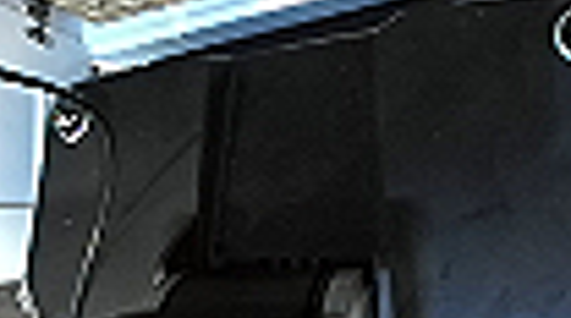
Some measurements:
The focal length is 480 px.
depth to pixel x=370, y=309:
34.6 centimetres.
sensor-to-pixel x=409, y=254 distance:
39.1 centimetres.
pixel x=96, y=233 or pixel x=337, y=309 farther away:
Pixel x=96, y=233.
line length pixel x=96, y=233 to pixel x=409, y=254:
33.9 centimetres.
